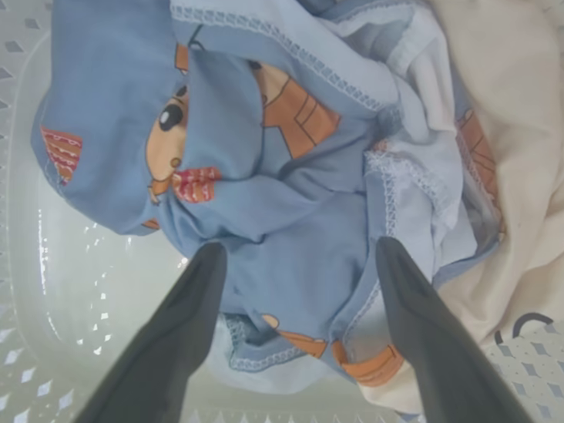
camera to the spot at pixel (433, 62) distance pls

Roughly 0.110 meters

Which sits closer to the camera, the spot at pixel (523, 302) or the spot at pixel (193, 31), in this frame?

The spot at pixel (193, 31)

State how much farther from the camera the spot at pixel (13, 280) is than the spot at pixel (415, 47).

Roughly 0.083 meters

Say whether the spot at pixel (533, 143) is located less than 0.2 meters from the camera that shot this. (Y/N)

Y

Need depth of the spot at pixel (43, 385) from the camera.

Roughly 0.188 meters

